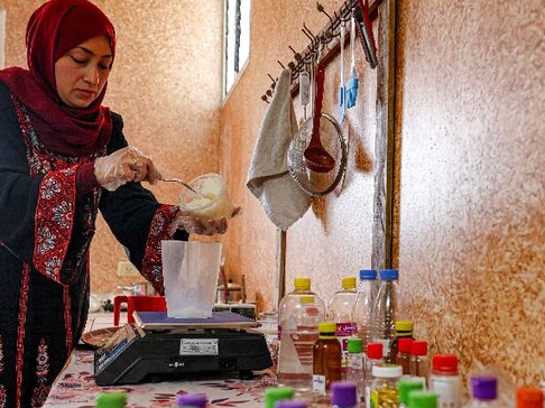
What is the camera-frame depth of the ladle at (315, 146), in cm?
190.1
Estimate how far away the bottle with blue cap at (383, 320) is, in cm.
140.3
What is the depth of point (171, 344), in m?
1.299
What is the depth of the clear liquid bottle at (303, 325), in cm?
145.7
